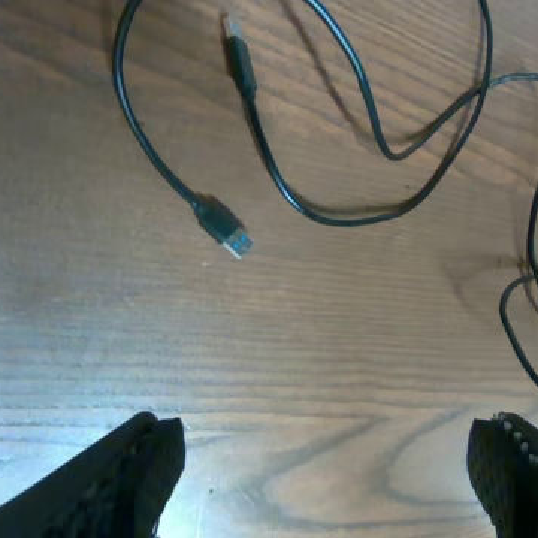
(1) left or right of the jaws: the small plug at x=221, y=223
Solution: left
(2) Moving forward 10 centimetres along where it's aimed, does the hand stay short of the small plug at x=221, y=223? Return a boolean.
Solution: true
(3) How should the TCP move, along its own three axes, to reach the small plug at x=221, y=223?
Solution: left by 5.8 centimetres, down by 2.2 centimetres and forward by 17.9 centimetres
